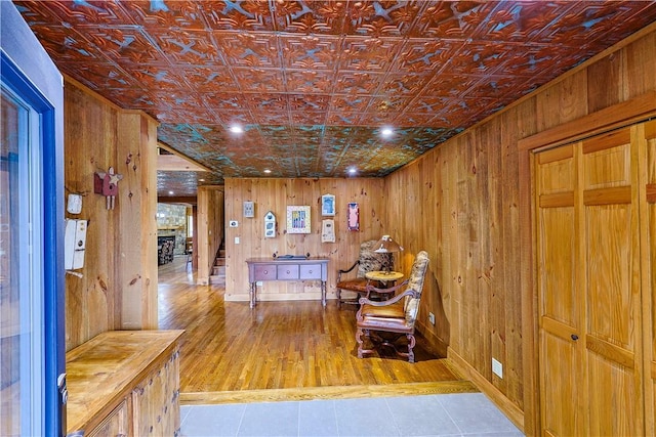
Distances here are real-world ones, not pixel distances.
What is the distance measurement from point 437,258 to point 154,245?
9.84 feet

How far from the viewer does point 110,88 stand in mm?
1850

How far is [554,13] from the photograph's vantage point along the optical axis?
1207mm

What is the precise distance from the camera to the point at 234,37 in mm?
1341

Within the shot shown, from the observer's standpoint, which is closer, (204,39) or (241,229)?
(204,39)

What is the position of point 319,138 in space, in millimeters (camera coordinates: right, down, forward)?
(-93, -856, 3180)

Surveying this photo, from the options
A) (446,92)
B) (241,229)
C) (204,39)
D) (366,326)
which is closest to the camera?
(204,39)

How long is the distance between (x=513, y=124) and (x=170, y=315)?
5384 millimetres

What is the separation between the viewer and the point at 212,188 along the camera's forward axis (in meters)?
7.56

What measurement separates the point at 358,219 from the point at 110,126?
4.46 meters

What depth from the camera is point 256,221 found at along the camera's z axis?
592 centimetres

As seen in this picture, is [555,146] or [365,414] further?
[365,414]

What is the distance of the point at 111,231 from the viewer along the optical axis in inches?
82.5

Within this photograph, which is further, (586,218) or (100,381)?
(586,218)

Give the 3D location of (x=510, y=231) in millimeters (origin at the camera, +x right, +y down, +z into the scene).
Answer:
(1393, 101, 2262)

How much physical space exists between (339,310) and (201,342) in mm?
2314

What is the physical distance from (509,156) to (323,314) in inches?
147

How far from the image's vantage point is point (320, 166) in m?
4.75

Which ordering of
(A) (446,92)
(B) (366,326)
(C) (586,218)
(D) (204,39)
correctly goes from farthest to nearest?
1. (B) (366,326)
2. (A) (446,92)
3. (C) (586,218)
4. (D) (204,39)

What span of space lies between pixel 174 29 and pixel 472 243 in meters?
2.74

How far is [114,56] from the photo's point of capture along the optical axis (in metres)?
1.50

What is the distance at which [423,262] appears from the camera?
337cm

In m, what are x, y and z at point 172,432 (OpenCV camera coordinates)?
(-1.02, 1.41, 1.95)
